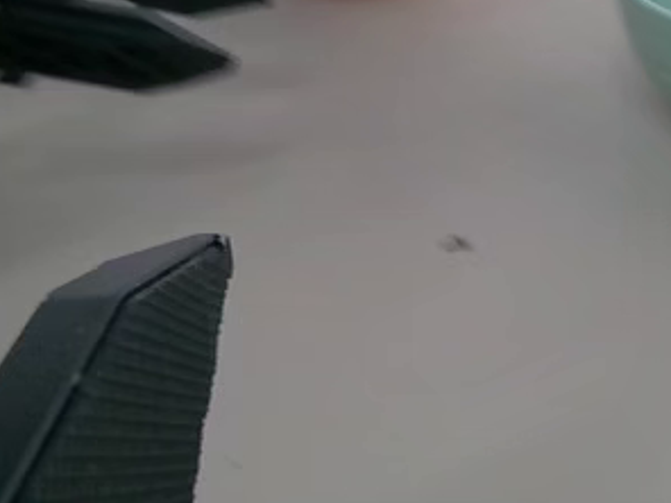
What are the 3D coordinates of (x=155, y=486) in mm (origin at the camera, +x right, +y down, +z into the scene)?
(-15, 20, 82)

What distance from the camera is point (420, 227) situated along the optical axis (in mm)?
285

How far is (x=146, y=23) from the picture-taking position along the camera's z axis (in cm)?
30.9

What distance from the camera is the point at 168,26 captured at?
313 millimetres

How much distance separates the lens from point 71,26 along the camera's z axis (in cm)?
30.6

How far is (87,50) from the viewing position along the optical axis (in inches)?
12.18

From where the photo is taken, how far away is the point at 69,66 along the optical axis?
1.033 ft

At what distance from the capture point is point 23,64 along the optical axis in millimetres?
316

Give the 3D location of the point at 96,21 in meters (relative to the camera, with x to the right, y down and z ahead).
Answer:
(-0.080, -0.078, 0.307)

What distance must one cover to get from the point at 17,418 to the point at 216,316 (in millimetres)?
34

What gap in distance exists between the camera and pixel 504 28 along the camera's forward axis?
38.4cm

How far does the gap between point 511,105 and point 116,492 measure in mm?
282

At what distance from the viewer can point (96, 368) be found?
0.072 meters

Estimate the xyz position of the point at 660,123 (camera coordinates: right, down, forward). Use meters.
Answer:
(0.117, -0.046, 0.310)
